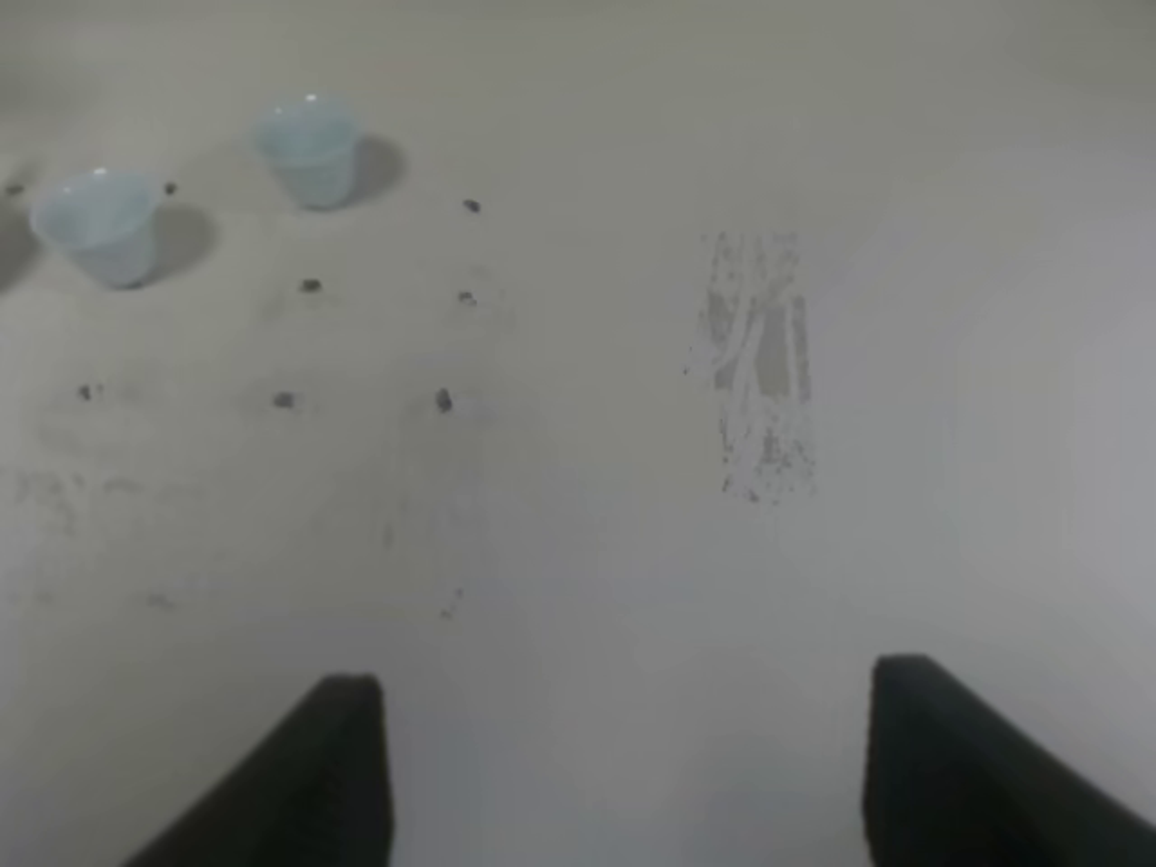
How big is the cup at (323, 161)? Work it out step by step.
Actual span ≈ 5.7 cm
Edges: (284, 102), (347, 197)
Apparent span = sqrt((347 - 284)^2 + (197 - 102)^2) = 114 px
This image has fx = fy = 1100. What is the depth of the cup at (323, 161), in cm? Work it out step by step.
Distance from the camera = focal length * actual span / apparent span = 1100 * 5.7 / 114 = 55.0 cm
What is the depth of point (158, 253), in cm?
54.7
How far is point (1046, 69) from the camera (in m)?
0.644
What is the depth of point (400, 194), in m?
0.576
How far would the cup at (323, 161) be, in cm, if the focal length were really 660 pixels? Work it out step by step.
Distance from the camera = focal length * actual span / apparent span = 660 * 5.7 / 114 = 33.0 cm
